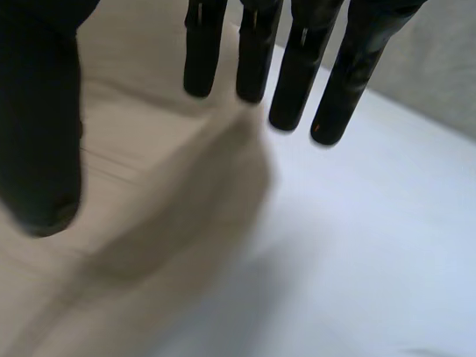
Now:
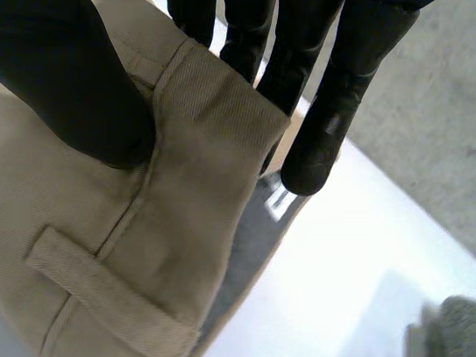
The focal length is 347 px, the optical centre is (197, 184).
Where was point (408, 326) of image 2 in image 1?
out of view
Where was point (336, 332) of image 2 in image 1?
out of view
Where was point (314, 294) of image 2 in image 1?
out of view
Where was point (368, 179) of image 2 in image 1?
out of view
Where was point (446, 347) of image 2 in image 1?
out of view
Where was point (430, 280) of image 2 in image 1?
out of view
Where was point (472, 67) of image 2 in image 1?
out of view
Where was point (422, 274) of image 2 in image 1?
out of view
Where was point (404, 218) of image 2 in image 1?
out of view
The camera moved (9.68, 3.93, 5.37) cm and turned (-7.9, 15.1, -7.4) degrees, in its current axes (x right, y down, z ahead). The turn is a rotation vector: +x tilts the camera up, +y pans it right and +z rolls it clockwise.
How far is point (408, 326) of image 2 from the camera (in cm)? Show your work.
Same point in image 1: out of view, so can't triangulate
Depth by eye ≈ 29.5 cm
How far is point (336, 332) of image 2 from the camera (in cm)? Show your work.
Same point in image 1: out of view, so can't triangulate
Depth by eye ≈ 24.4 cm
